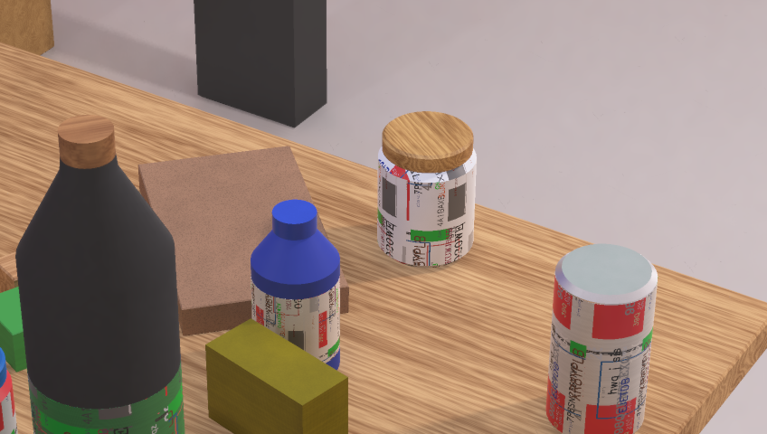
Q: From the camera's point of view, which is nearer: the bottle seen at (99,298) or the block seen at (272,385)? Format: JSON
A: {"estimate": "bottle"}
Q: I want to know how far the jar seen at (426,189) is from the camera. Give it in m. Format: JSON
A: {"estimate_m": 1.5}
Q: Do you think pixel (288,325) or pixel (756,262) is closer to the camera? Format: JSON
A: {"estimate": "pixel (288,325)"}
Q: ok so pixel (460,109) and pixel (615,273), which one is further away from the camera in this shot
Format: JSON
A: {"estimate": "pixel (460,109)"}
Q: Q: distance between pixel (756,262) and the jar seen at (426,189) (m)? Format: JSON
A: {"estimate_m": 1.3}
